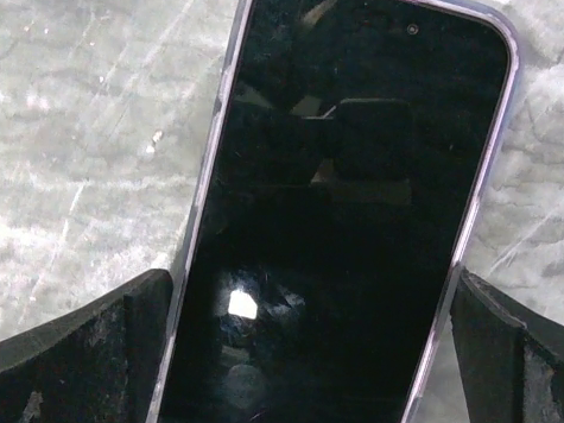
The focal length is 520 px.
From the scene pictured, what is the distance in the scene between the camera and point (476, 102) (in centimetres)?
13.6

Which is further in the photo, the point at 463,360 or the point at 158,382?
the point at 158,382

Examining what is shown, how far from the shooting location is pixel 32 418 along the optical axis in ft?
0.272

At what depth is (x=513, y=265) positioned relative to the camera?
5.71 inches

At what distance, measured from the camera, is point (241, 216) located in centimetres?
14.8

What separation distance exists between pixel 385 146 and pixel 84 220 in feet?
0.303

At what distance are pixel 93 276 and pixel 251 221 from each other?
5.4cm

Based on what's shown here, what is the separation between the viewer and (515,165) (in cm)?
14.2

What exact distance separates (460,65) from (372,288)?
0.066 m

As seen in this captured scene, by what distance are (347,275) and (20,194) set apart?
0.101 metres

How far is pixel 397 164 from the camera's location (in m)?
0.141

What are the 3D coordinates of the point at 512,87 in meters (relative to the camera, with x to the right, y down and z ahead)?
(0.063, -0.034, 0.136)

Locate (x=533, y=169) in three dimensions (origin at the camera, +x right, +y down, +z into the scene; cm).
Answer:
(7.2, -1.2, 14.1)

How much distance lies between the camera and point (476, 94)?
0.136 m

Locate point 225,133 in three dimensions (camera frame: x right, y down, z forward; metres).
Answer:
(-0.015, -0.022, 0.147)

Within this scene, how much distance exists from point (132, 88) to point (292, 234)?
6.3 centimetres

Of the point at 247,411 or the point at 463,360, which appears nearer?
the point at 463,360

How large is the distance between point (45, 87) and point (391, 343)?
0.411 feet

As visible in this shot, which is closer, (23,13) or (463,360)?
(463,360)

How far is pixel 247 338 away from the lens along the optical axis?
0.151 m

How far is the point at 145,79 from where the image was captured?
15.4 centimetres
